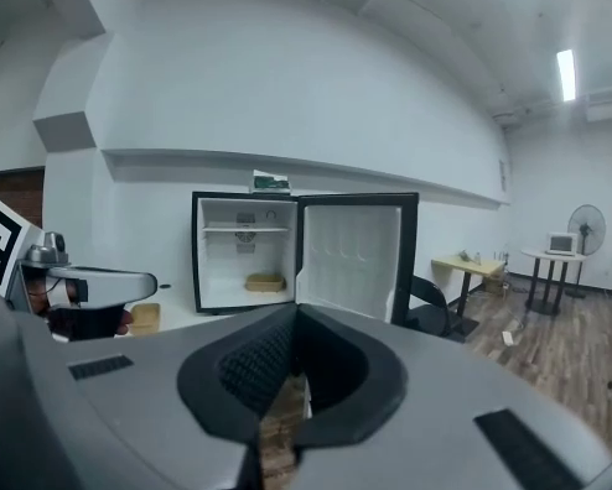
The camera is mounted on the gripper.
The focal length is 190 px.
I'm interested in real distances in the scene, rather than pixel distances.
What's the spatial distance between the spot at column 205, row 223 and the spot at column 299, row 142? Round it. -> Close to 26 in.
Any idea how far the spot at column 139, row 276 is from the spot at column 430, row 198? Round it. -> My estimate is 82 in.
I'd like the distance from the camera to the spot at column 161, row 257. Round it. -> It's 36 in away.
